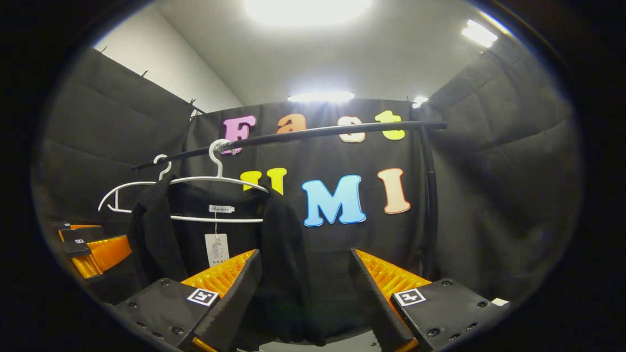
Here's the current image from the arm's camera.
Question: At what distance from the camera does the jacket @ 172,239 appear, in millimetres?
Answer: It's about 231 mm away.

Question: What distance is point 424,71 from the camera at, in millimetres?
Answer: It's 1848 mm away.

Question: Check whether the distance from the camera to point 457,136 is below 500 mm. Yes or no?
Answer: No.

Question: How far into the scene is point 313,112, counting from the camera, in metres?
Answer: Depth: 1.257 m.

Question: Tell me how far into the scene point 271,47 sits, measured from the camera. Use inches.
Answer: Looks like 67.2 in.

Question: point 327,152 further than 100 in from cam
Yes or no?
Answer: No.

